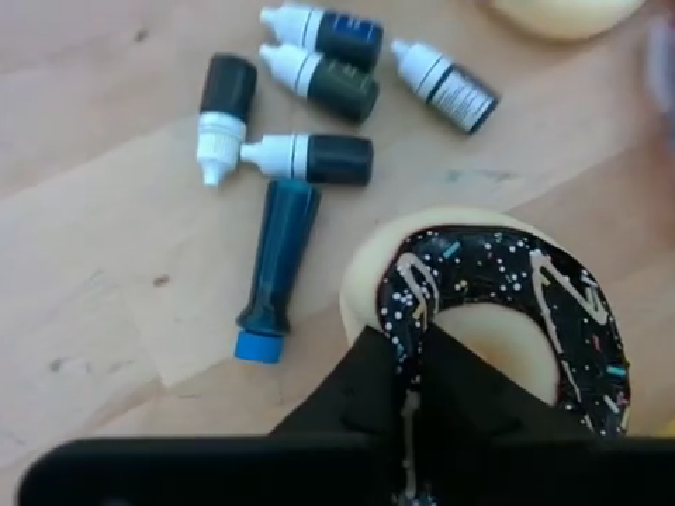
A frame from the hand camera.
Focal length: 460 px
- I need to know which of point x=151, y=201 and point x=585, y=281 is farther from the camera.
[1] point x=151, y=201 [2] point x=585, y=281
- [1] point x=151, y=201
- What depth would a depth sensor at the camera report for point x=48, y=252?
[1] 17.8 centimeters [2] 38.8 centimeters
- [1] 17.8 centimeters
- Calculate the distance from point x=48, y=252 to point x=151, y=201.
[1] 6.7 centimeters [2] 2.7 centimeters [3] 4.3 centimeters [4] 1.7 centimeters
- [3] 4.3 centimeters
